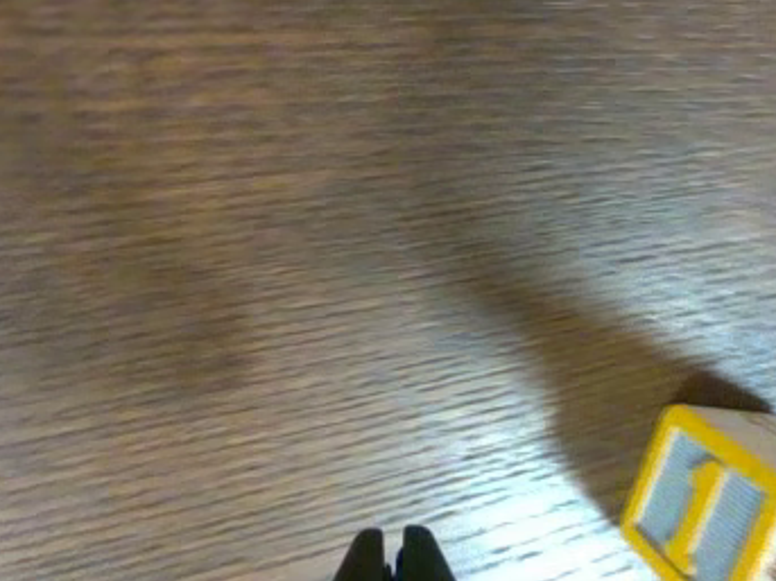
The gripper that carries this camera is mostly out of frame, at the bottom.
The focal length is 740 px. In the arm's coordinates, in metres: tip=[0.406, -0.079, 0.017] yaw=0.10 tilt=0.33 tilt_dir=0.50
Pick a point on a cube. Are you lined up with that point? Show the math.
Cube: at (743, 473)
Where the gripper would land: (343, 459)
Gap right in the image ≈ 0.064 m
Gap up in the image ≈ -0.002 m
Image right, in the arm's axes = (cos(yaw), sin(yaw)) = (cos(0.10), sin(0.10)) = (0.995, 0.100)
Image up, in the arm's axes = (-sin(yaw), cos(yaw)) = (-0.100, 0.995)
Move = gap right × image right + gap up × image up = 0.064 × (0.995, 0.100) + (-0.002) × (-0.100, 0.995) = (0.064, 0.004) m
New position = tip + move = (0.406, -0.079) + (0.064, 0.004) = (0.470, -0.075) m
Length of the move = √(0.064² + 0.004²) = 0.064 m
Lined up (within 0.02 m)? 0.064 ≥ 0.02, so no
